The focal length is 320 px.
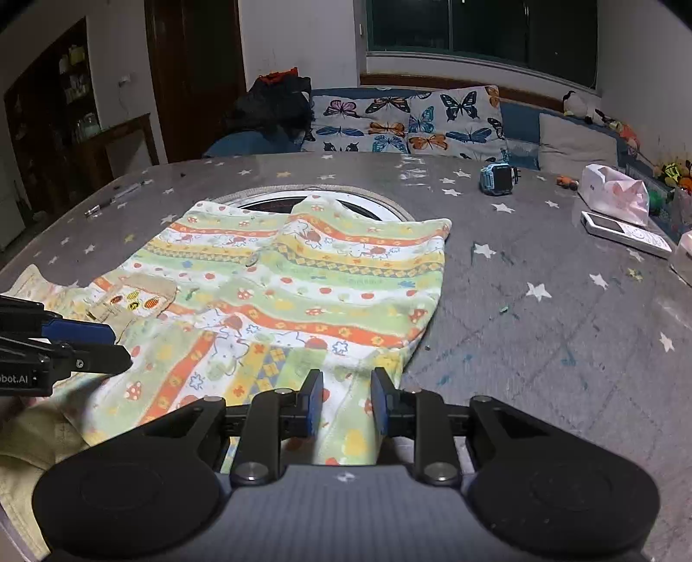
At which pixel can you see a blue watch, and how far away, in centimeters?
[497, 174], 37.3 centimeters

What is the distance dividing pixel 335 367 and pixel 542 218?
1.094 ft

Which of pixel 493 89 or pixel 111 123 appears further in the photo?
pixel 111 123

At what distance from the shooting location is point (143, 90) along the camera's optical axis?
6.060 ft

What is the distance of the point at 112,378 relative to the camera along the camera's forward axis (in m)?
0.164

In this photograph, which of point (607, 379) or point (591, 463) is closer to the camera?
point (591, 463)

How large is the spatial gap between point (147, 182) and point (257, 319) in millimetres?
540

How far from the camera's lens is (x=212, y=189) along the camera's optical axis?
1.466 feet

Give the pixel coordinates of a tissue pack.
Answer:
(614, 192)

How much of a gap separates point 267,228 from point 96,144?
7.711ft

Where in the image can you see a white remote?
(622, 233)

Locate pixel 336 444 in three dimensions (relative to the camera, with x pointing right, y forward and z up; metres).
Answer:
(-0.004, 0.144, -0.069)

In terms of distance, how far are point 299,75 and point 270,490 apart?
7.461ft

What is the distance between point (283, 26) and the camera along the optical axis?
150.0cm

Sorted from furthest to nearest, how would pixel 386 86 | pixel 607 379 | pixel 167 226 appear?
pixel 386 86 > pixel 167 226 > pixel 607 379

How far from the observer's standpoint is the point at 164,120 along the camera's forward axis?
2.038 meters

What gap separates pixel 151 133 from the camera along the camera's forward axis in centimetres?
210.7

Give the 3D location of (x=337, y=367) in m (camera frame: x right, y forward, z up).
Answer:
(-0.004, 0.171, -0.036)

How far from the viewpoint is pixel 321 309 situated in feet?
0.765

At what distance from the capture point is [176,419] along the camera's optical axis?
75 mm
